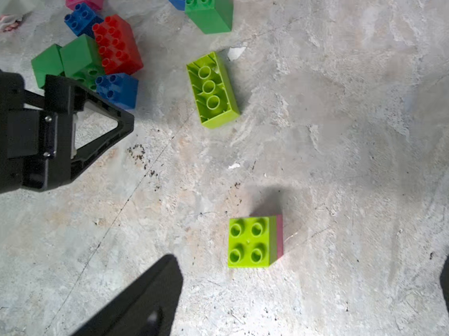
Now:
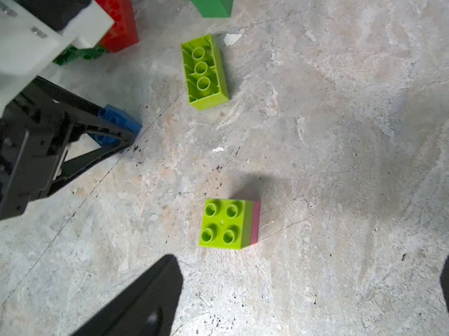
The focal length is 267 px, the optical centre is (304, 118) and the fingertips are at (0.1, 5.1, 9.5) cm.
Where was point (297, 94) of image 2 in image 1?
[307, 102]
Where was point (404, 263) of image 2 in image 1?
[432, 262]
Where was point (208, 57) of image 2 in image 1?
[215, 75]
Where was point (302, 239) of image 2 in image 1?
[327, 247]
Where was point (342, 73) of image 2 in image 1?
[350, 76]
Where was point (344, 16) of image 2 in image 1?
[347, 18]
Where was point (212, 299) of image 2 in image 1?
[245, 315]
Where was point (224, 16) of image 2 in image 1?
[226, 31]
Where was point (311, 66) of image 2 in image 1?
[318, 73]
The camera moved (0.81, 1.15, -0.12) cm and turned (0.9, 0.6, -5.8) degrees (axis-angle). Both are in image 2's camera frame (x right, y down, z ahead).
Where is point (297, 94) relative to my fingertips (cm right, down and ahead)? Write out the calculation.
In image 1: (307, 102)
Lens distortion: small
With the camera's turn undone = (307, 102) rotated by (-0.9, -0.6, 5.8) degrees = (306, 106)
Disparity in y = 106 - 94 = 12 px
Pixels from centre = 106 - 118 = -12 px
Depth = (focal length * move down - pixels from centre * move ahead) / disparity = (267 * 1.15 - (-12) * (-0.12)) / 12 = (307.05 - 1.44) / 12 = 305.61 / 12 = 25.5 cm
Right of the camera ≈ -0.7 cm
Down from the camera ≈ -2.1 cm
From the fingertips = (right, down, depth) - fingertips = (-0.7, -2.1, 25.5) - (0.1, 5.1, 9.5) = (-0.8, -7.2, 16.0) cm
Between the fingers? no
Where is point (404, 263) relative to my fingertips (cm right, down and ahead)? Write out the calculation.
In image 1: (432, 262)
Lens distortion: small
With the camera's turn undone = (432, 262) rotated by (-0.9, -0.6, 5.8) degrees = (414, 279)
Disparity in y = 279 - 263 = 16 px
Pixels from centre = 279 - 118 = 161 px
Depth = (focal length * move down - pixels from centre * move ahead) / disparity = (267 * 1.15 - 161 * (-0.12)) / 16 = (307.05 - (-19.32)) / 16 = 326.37 / 16 = 20.4 cm
Right of the camera ≈ 7.6 cm
Down from the camera ≈ 10.4 cm
From the fingertips = (right, down, depth) - fingertips = (7.6, 10.4, 20.4) - (0.1, 5.1, 9.5) = (7.5, 5.3, 10.9) cm
Between the fingers? no
